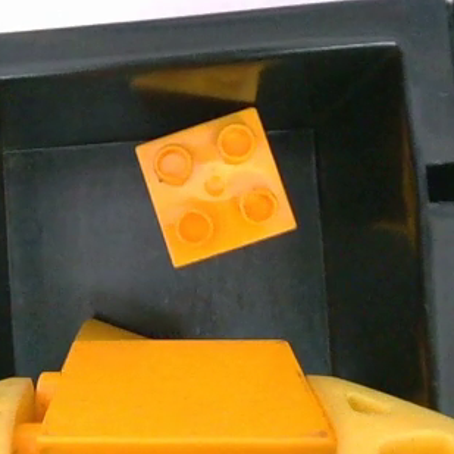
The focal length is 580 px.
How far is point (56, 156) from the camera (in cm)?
18.4
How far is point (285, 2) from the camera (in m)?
0.182
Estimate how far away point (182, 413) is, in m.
0.070
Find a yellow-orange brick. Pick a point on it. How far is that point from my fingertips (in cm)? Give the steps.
Where the fingertips would meet: at (173, 414), depth ≈ 9.4 cm
Yellow-orange brick: at (185, 428), depth ≈ 6.7 cm
Forward = object depth - fingertip depth = 6.7 - 9.4 = -2.7 cm
Right of the fingertips ≈ 0.1 cm
Down from the fingertips ≈ -0.8 cm
Distance = sqrt(forward^2 + right^2 + down^2) = sqrt((-2.7)^2 + 0.1^2 + (-0.8)^2) = 2.8 cm
